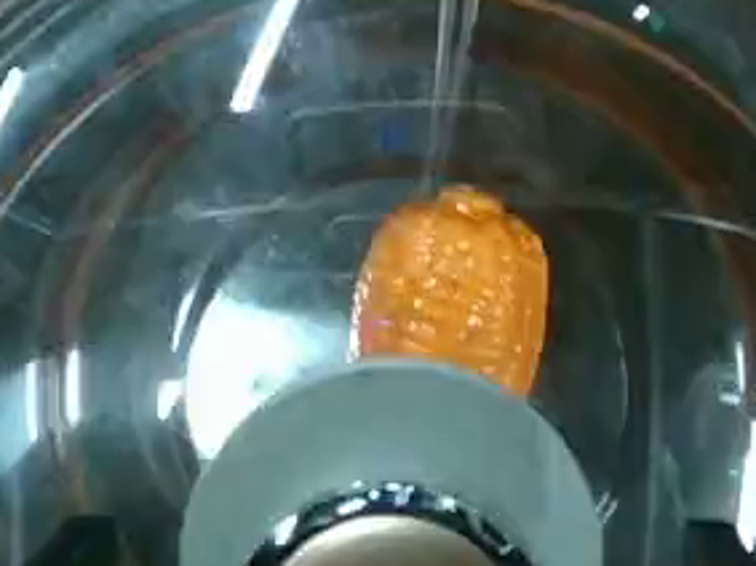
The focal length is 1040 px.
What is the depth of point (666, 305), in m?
0.251
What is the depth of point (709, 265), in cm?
24.2
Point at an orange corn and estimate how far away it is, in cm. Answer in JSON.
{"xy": [452, 270], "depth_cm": 25.1}
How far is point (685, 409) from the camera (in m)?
0.249
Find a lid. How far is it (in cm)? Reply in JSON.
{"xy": [399, 238], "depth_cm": 25.4}
